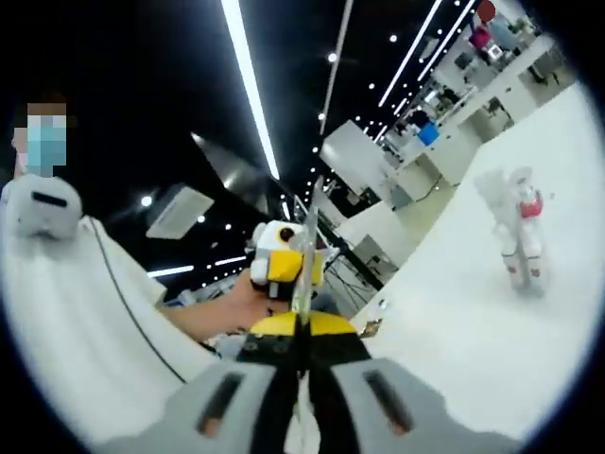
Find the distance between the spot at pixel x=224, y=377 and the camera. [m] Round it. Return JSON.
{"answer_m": 0.05}
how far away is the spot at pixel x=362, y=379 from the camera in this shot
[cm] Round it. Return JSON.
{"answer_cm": 5}
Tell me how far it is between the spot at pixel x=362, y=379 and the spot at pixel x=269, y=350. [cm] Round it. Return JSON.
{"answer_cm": 4}
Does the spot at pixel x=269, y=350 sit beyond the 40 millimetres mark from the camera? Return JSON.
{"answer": true}
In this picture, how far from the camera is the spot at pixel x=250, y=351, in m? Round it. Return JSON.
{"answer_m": 0.07}
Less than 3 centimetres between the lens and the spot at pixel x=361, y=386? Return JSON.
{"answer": false}
